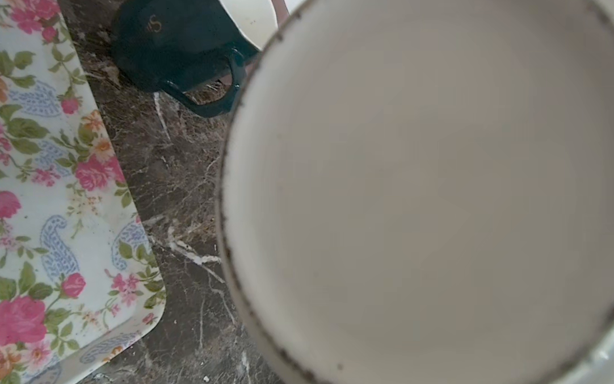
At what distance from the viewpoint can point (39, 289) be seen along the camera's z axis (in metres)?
0.22

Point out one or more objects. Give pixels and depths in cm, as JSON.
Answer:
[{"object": "dark green mug", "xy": [181, 28], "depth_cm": 26.9}]

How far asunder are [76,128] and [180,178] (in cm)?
8.9

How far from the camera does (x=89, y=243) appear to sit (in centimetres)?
25.2

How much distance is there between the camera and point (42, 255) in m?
0.23

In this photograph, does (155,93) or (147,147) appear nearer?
(147,147)

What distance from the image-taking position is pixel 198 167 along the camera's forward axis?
360 millimetres

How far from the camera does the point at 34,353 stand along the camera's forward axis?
21.0cm

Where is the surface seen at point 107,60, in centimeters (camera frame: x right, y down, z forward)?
(-15.0, -9.4, 30.6)

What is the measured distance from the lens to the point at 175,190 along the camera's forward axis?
1.081 ft

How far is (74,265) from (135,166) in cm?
8.6

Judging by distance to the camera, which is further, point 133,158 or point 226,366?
point 226,366

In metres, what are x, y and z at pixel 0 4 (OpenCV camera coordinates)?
(-0.182, -0.105, 0.247)

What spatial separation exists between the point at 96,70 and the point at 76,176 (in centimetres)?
8.4

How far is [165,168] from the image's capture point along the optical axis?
0.33 metres

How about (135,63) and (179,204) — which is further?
(179,204)

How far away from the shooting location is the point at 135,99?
1.050 feet

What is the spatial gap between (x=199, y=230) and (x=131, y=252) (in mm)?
75
